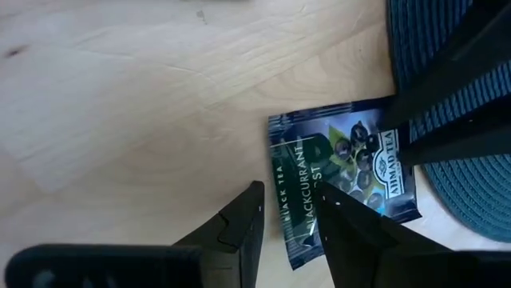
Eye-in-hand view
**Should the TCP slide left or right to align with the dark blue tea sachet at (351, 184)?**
Right

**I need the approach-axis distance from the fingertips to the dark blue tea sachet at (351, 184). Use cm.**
0.9 centimetres

